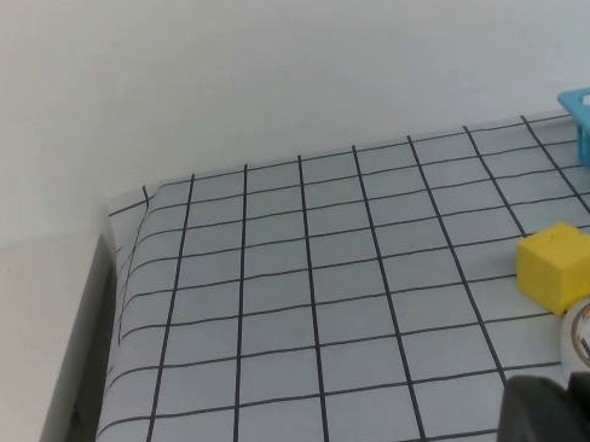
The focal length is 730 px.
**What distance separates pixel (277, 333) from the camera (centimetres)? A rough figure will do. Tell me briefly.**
Maybe 47 centimeters.

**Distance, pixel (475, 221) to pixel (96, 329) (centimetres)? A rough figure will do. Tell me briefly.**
It's about 33 centimeters.

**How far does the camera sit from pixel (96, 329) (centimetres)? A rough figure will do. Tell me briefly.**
62 centimeters from the camera.

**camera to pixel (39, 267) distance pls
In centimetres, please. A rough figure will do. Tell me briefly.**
I'd estimate 67 centimeters.

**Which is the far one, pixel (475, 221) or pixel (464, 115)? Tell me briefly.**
Pixel (464, 115) lies farther out.

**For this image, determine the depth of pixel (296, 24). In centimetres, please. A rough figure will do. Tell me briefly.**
Somewhere near 62 centimeters.

